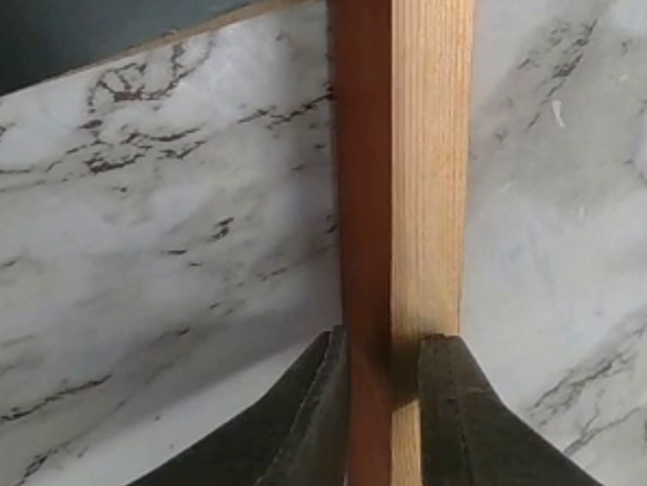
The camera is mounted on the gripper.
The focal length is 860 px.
Estimate the true distance between point <118, 432> and point <216, 280>.
3.2 centimetres
Looking at this photo, what's the depth of point <393, 166>?
12.9 centimetres
For this photo, is point <574, 480> or point <401, 421> closer to the camera?
Point <574, 480>
Could you estimate how far point <118, 432> is from the camera?
15.3 centimetres
